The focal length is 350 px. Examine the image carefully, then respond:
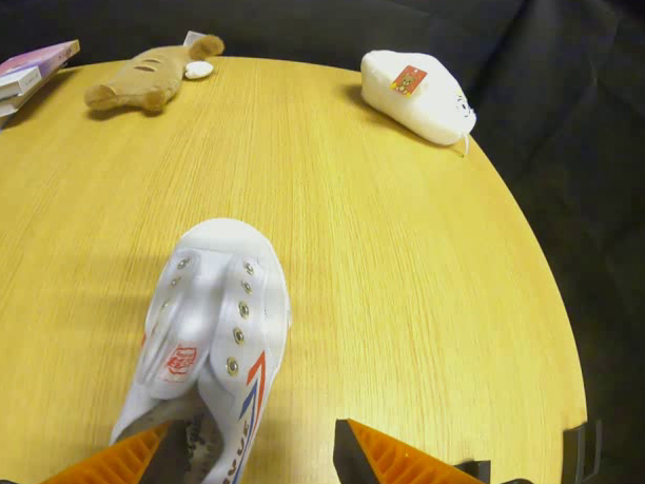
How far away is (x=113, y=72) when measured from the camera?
1.581 ft

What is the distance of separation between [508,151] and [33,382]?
1053mm

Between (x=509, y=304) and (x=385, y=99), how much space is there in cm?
34.1

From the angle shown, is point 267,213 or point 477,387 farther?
point 267,213

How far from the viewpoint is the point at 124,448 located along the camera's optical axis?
89 mm

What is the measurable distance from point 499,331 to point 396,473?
236 mm

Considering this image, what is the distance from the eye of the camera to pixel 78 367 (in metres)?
0.180

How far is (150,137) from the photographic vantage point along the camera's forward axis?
0.356m

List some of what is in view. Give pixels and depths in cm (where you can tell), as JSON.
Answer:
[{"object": "brown plush toy", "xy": [150, 75], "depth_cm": 36.2}, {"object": "white canvas shoe", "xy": [213, 344]}, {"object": "white plush toy", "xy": [418, 96], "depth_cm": 39.7}]

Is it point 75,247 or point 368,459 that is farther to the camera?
point 75,247

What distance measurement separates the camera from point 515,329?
288mm

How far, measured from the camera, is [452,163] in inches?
17.64

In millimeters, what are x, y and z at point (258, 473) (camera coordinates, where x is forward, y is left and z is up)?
(166, 35, -163)

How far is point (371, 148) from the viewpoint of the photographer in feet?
1.383

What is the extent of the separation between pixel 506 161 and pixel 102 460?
3.351ft

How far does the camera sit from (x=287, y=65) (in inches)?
23.06

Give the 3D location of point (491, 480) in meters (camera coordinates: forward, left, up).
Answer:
(0.187, -0.148, -0.203)
